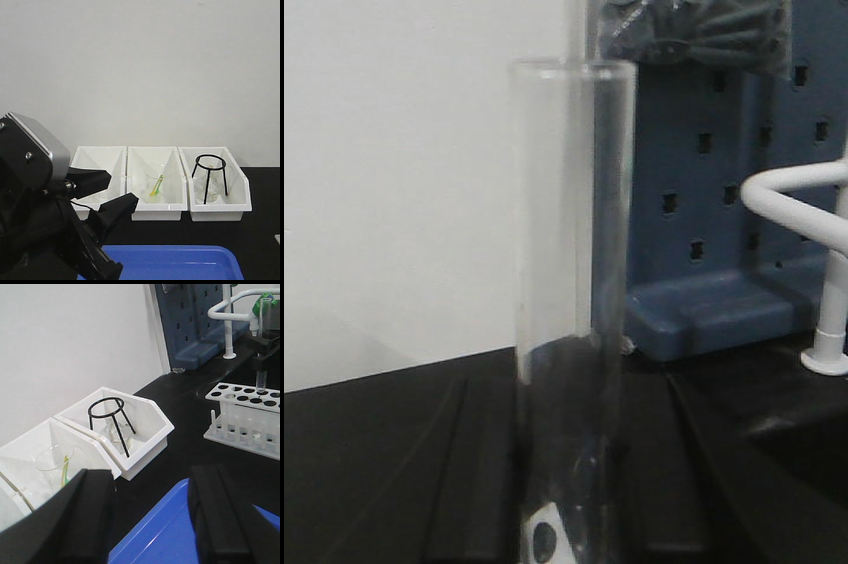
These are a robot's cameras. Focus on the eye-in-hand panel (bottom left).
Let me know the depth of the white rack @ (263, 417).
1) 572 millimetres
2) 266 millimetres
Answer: 1
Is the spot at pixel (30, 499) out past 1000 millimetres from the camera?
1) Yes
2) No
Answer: 2
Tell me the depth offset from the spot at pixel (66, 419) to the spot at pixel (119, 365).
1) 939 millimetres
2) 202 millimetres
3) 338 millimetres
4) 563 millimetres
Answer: 2
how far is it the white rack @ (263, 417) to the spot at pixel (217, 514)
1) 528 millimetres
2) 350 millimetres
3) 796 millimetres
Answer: 1
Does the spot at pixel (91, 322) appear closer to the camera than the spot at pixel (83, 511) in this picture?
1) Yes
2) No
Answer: 2
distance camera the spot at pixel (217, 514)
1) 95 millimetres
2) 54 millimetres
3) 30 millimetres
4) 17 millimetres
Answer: 1
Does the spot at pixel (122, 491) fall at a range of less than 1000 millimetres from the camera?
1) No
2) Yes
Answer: 2
